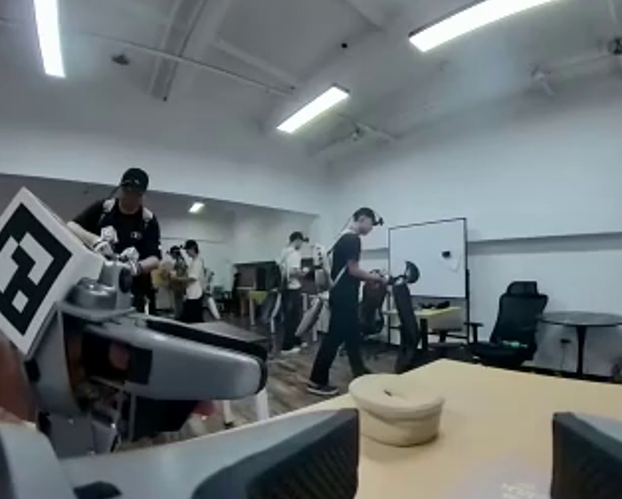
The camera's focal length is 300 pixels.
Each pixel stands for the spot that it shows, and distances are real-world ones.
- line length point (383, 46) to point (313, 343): 3.94 meters
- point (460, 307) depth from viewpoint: 2.74 meters
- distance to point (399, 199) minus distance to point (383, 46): 1.22 meters
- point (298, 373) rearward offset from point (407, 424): 2.81 meters
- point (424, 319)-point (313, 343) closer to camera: point (424, 319)
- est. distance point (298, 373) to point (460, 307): 1.91 meters
